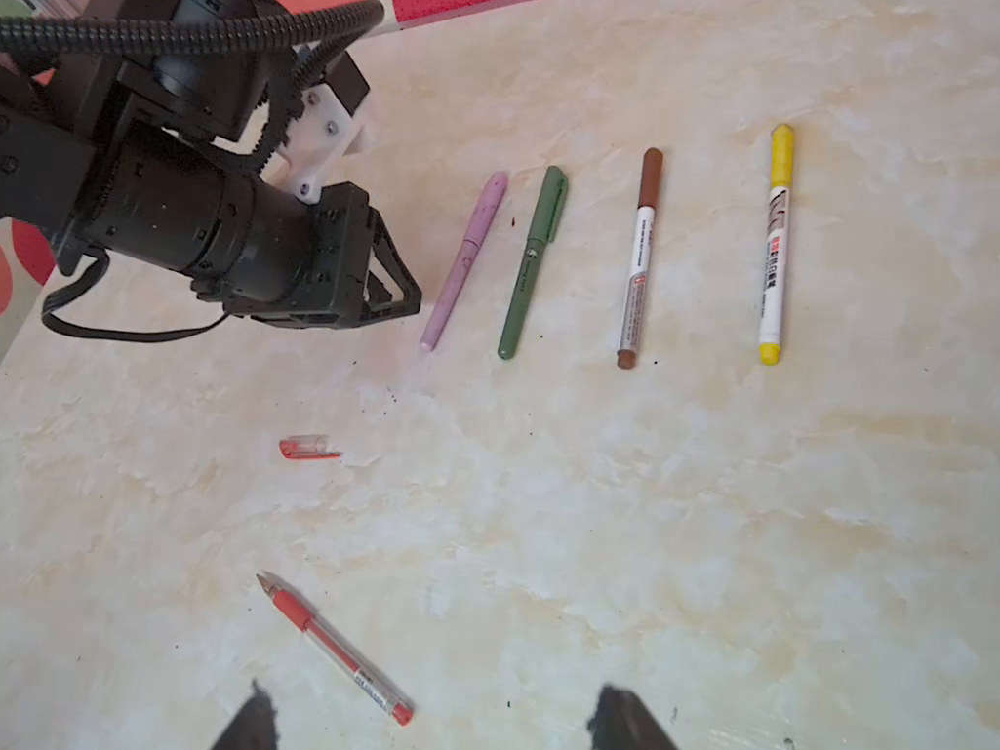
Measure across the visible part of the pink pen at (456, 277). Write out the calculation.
Actual size ≈ 13.7 cm
Edges: (426, 349), (502, 172)
Size in pixels = √((502 - 426)² + (349 - 172)²) = 193 px
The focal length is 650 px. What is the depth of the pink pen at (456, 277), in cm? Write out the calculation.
Depth = focal length · actual size / size in pixels = 650 · 13.7 / 193 = 46.1 cm
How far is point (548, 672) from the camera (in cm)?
32.6
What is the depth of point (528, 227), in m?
0.458
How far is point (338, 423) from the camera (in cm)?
45.9
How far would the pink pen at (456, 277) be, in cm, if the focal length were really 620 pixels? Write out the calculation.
Depth = focal length · actual size / size in pixels = 620 · 13.7 / 193 = 44.0 cm
